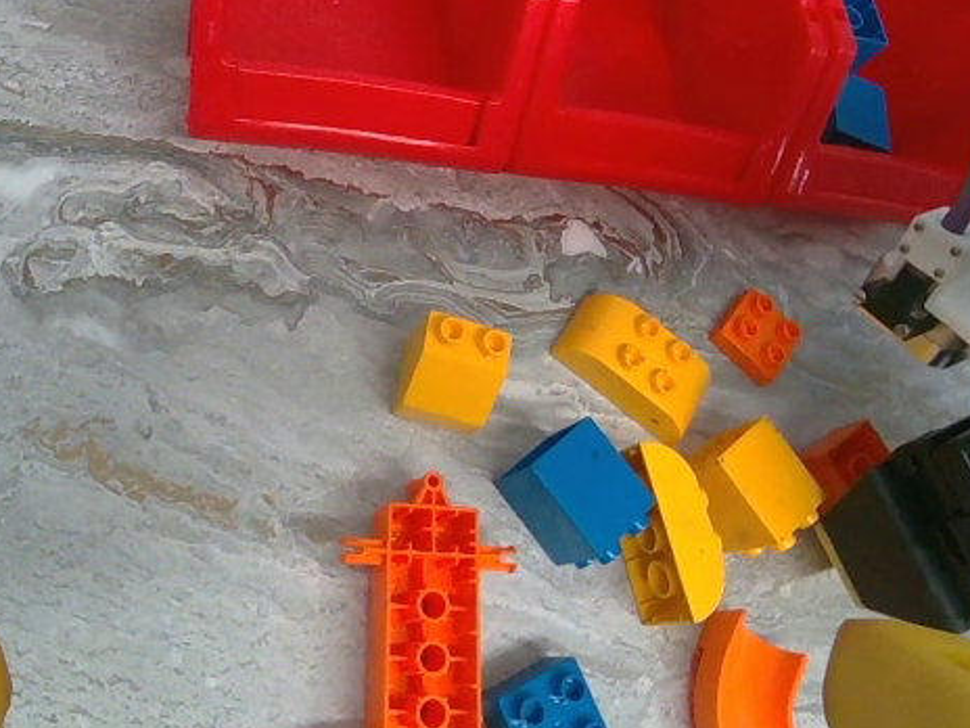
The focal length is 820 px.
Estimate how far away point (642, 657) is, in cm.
30.0
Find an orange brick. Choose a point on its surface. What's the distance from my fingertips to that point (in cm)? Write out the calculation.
Where the fingertips would meet: at (412, 672), depth ≈ 9.3 cm
Orange brick: at (759, 339), depth ≈ 35.3 cm
Forward = object depth - fingertip depth = 35.3 - 9.3 = 26.0 cm
Right of the fingertips ≈ 15.4 cm
Down from the fingertips ≈ -4.5 cm
Total distance = sqrt(forward^2 + right^2 + down^2) = sqrt(26.0^2 + 15.4^2 + (-4.5)^2) = 30.6 cm
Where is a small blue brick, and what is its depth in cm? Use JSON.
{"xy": [542, 716], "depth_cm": 26.0}
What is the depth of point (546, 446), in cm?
29.2
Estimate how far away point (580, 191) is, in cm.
36.2
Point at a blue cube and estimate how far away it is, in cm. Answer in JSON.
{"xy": [876, 47], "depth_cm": 38.7}
